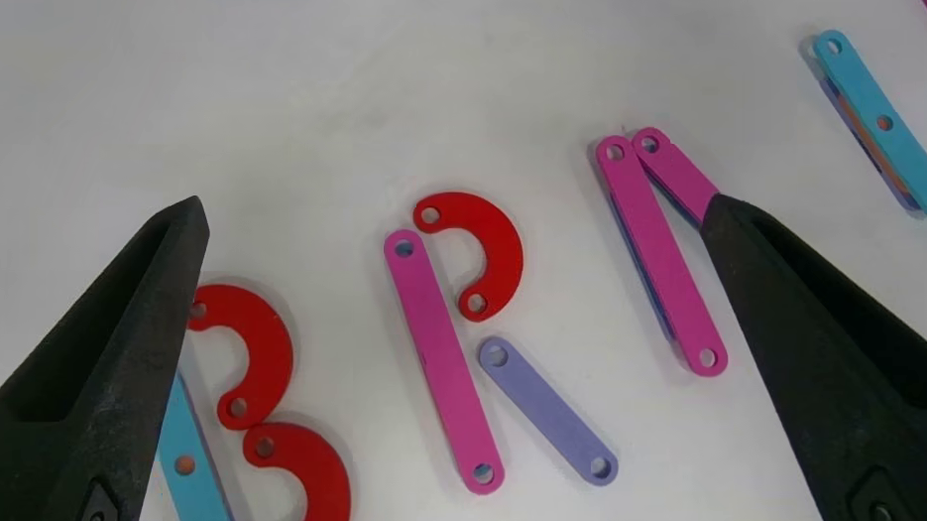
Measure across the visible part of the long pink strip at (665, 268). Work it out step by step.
Physical span ~ 13.0 cm
Opposite edges: (606, 138), (714, 375)
Span in the image = sqrt((714 - 606)**2 + (375 - 138)**2) = 260 px
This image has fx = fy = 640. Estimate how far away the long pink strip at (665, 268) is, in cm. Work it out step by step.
Depth = focal length * physical span / span in the image = 640 * 13.0 / 260 = 32.0 cm
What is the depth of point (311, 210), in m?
0.33
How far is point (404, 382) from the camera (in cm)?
31.3
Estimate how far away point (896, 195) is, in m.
0.35
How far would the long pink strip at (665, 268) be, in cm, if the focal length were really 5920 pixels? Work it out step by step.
Depth = focal length * physical span / span in the image = 5920 * 13.0 / 260 = 296.0 cm
